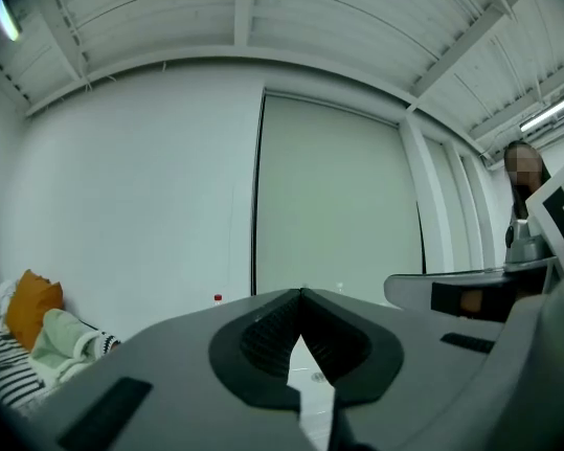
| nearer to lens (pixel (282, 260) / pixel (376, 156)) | Pixel (282, 260). |
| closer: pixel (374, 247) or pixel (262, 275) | Pixel (262, 275). |
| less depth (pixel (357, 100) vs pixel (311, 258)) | Pixel (311, 258). |
